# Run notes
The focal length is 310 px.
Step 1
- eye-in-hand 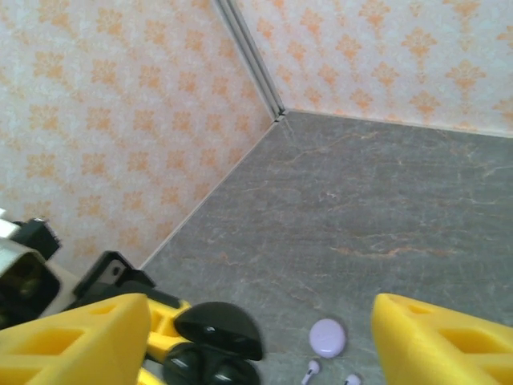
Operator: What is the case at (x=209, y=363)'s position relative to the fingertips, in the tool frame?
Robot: 0.9 inches to the left, then 2.3 inches down, then 0.9 inches forward
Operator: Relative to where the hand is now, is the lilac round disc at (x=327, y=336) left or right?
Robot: right
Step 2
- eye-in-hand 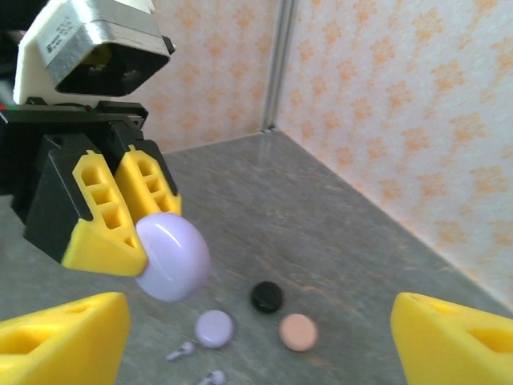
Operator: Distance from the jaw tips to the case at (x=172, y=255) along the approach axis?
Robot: ~2.2 inches
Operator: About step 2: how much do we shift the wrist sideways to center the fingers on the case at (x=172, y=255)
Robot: 1.7 inches to the left
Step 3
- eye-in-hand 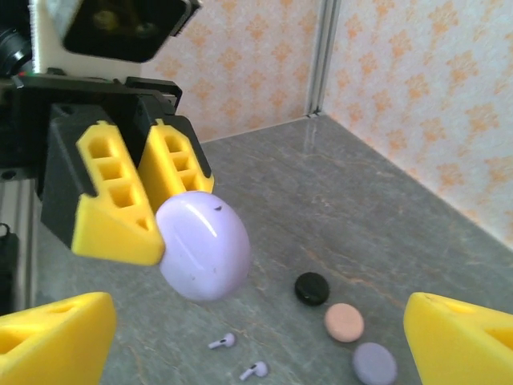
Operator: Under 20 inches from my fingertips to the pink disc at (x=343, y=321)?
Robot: yes
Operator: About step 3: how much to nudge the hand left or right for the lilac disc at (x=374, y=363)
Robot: 5.3 inches to the right
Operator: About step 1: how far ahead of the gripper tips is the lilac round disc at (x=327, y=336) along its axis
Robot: ~8.7 inches
